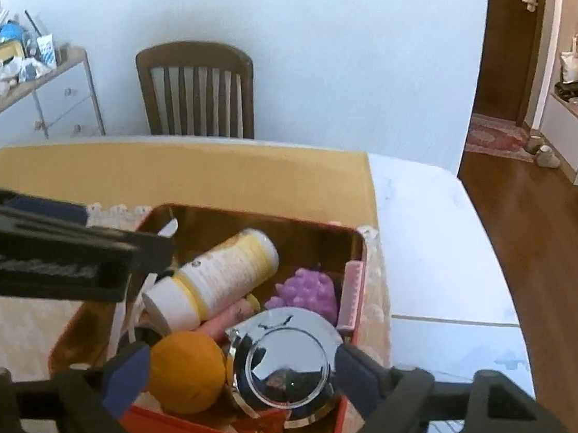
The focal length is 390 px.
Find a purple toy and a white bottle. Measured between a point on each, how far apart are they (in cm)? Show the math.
Purple toy: at (308, 290), depth ≈ 26.5 cm
White bottle: at (222, 276), depth ≈ 28.3 cm
Offset in the image plane ≈ 6.1 cm
Depth offset = 28.3 − 26.5 = 1.8 cm
Distance = √(offset in the image plane² + depth offset²) = √(6.1² + 1.8²) = 6.4 cm
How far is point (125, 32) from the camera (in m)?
1.06
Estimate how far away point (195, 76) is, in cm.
109.7
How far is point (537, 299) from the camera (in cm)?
119.0
